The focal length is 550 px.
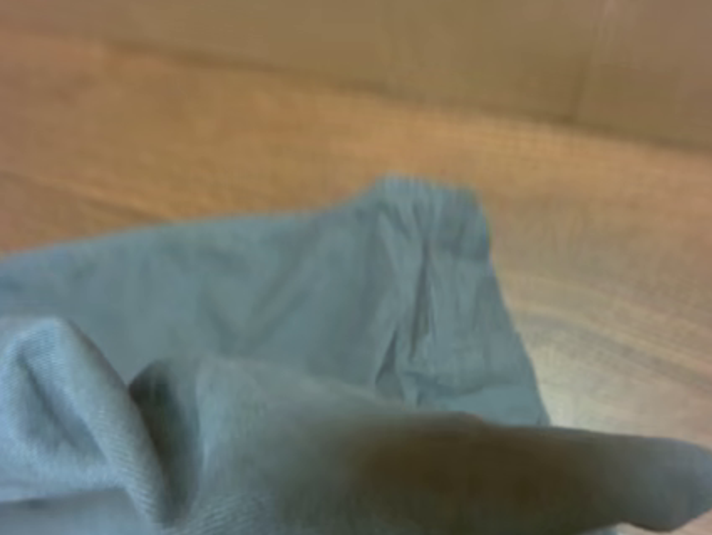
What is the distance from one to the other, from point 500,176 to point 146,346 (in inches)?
10.92

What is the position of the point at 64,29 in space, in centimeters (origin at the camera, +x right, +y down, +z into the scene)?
(-28.6, -23.4, 53.2)

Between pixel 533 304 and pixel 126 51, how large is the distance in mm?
442

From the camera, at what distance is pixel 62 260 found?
42.3 cm

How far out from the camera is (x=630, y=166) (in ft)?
1.24

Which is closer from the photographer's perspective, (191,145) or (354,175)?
(354,175)

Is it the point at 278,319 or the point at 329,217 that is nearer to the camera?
the point at 278,319

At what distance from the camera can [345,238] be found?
39.1 centimetres

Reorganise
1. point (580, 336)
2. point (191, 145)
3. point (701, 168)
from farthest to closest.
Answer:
1. point (191, 145)
2. point (701, 168)
3. point (580, 336)

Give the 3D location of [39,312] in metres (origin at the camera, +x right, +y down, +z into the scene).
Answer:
(-0.233, 0.033, 0.406)

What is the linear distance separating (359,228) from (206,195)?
0.13 m

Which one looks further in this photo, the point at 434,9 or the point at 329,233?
the point at 329,233

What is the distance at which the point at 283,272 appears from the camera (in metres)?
0.39

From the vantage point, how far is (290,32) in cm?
41.9

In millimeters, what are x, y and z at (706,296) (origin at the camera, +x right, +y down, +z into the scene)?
(218, 18, 331)

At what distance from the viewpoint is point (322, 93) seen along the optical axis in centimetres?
45.5

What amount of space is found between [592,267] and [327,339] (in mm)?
180

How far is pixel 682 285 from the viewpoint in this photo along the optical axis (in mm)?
336

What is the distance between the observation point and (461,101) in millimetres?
420

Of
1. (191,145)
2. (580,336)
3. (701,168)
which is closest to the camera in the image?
(580,336)

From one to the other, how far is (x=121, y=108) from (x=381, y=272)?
29.2cm

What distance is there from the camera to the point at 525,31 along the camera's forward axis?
340mm

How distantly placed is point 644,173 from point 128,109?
42.7 centimetres
